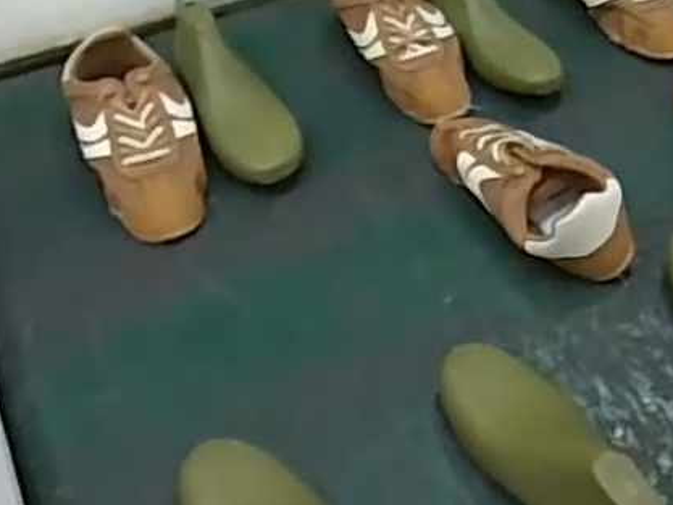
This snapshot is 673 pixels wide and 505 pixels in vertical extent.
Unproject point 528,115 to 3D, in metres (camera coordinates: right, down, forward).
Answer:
(0.201, -0.143, 1.013)

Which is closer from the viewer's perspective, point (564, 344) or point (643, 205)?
point (564, 344)

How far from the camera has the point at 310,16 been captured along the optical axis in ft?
3.773

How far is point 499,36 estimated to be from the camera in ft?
3.378

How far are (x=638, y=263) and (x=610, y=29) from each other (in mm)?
342

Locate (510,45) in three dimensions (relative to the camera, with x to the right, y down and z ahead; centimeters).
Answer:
(18.4, -21.8, 102.0)

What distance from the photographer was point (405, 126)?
101.5 cm

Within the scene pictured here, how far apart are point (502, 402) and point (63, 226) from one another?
0.448m

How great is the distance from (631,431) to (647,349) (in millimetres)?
80

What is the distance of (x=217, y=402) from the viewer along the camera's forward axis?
2.642ft

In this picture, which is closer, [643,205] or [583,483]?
[583,483]

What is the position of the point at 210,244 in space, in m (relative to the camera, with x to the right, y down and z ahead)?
(-0.107, -0.009, 0.922)

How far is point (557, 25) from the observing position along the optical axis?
43.88 inches

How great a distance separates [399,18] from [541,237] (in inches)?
13.33

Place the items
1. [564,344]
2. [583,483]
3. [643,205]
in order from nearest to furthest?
[583,483], [564,344], [643,205]

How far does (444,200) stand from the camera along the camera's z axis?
0.924 m

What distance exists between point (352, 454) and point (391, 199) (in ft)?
0.907

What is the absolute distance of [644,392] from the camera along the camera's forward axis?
0.763 m

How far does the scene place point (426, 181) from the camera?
3.111 feet

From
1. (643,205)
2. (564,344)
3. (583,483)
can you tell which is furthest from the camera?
(643,205)

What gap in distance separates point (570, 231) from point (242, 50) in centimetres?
47.5

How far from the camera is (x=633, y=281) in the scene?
841 mm

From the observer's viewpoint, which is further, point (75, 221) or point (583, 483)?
point (75, 221)
